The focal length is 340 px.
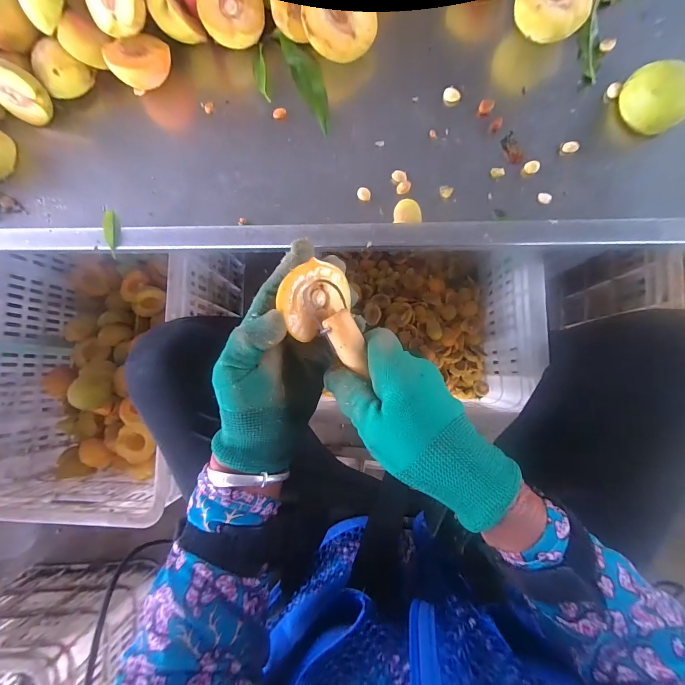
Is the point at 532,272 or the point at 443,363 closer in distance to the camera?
the point at 532,272

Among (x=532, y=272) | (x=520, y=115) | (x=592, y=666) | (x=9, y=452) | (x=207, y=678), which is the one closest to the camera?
(x=592, y=666)

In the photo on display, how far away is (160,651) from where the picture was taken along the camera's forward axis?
0.687ft

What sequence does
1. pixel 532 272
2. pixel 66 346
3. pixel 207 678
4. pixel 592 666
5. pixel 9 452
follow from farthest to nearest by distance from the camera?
pixel 66 346
pixel 9 452
pixel 532 272
pixel 207 678
pixel 592 666

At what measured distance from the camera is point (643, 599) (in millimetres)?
191

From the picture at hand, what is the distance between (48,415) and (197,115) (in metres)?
0.63

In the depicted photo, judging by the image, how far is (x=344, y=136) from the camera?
14.50 inches

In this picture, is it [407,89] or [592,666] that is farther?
[407,89]

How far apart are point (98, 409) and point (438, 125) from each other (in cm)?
68.7

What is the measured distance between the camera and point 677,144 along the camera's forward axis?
332 mm

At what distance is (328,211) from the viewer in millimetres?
369

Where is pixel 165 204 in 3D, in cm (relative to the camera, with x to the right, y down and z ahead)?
(-20.1, -15.6, 38.0)

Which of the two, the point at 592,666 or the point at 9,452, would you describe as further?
the point at 9,452

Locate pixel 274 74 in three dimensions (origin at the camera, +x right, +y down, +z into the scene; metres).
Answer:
(-0.077, -0.300, 0.376)

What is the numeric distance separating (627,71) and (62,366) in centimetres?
98.0

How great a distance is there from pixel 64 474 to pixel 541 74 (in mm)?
937

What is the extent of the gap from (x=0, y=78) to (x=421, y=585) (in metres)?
0.66

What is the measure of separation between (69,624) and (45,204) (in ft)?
2.17

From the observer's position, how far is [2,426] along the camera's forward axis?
1.903ft

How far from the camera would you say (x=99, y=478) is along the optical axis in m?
0.61

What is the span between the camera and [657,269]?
1.522 feet

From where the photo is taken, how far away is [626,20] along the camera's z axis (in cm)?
35.0

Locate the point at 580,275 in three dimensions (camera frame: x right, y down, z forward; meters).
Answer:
(0.451, -0.127, 0.635)
